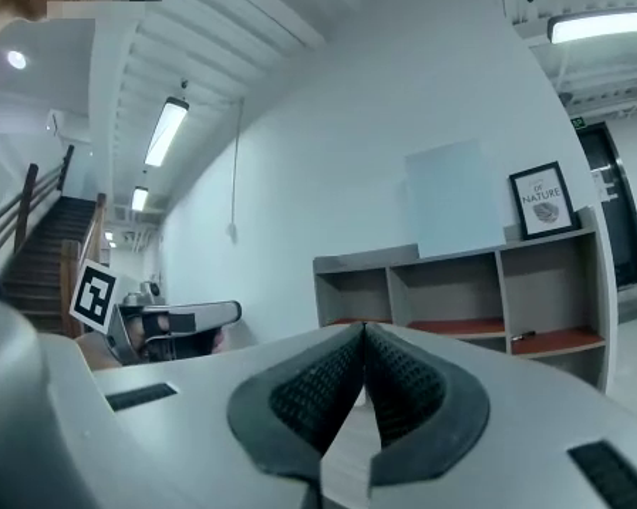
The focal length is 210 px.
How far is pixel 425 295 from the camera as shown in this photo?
25.55 inches

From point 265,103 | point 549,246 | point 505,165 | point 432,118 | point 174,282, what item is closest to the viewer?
point 549,246

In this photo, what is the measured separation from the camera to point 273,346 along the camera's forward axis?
0.10 meters

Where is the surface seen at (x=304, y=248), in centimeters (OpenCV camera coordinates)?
(-6.7, -3.1, 107.0)

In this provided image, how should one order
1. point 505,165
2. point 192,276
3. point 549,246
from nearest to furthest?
point 549,246, point 505,165, point 192,276

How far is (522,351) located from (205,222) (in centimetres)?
242.0

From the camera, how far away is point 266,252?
4.282 ft

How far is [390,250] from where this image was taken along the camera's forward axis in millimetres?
744

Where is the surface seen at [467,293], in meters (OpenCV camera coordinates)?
(0.441, 0.134, 0.556)

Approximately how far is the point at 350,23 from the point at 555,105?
50.00 inches

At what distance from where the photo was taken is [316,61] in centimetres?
105.8

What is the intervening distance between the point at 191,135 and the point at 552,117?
305.9 cm

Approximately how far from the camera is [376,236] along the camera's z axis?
2.601 ft

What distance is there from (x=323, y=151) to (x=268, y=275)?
29.96 inches

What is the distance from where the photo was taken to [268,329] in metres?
1.31

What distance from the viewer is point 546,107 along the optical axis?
1.074 ft

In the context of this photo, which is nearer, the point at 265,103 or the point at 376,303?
the point at 376,303

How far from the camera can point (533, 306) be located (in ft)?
1.37

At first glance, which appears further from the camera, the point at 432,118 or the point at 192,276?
the point at 192,276

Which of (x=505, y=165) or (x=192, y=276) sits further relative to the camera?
(x=192, y=276)

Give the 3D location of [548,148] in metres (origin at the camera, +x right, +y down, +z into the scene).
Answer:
(0.658, -0.294, 0.353)

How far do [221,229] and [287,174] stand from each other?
3.039 feet

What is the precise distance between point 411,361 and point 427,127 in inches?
32.39
